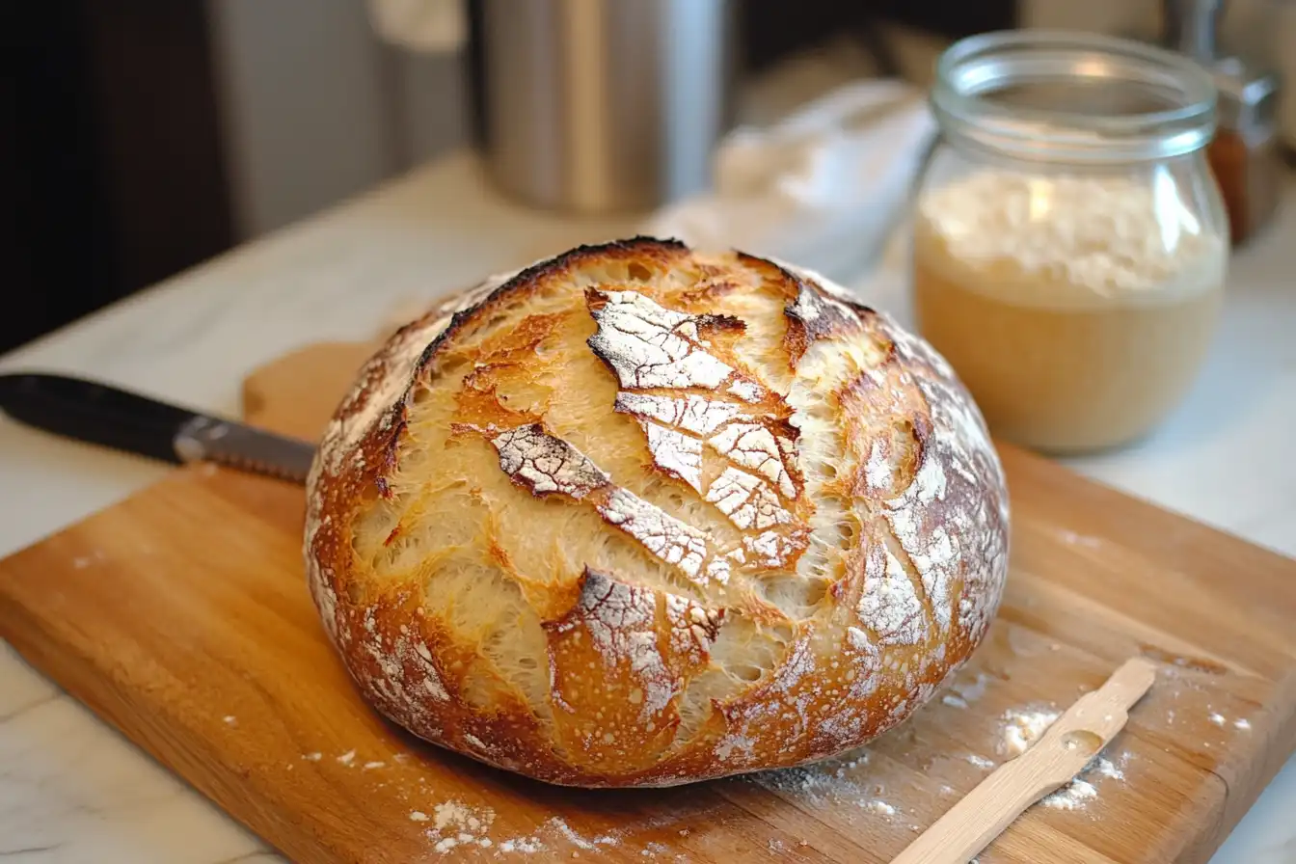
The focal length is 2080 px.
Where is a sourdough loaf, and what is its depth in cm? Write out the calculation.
Location: (652, 517)
Edge pixels: (310, 527), (1005, 512)
Apparent span = sqrt((1005 - 310)^2 + (527 - 512)^2) = 695 px
Physical span: about 22.0 cm
Depth = focal length * physical span / apparent span = 2080 * 22.0 / 695 = 65.8 cm
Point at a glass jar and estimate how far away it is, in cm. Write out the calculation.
Location: (1068, 232)
Edge pixels: (1061, 34), (1080, 449)
Apparent span = sqrt((1080 - 1061)^2 + (449 - 34)^2) = 415 px
Physical span: about 16.0 cm
Depth = focal length * physical span / apparent span = 2080 * 16.0 / 415 = 80.2 cm
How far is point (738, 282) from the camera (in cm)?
71.3
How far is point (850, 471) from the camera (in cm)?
66.2
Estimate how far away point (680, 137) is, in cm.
100.0
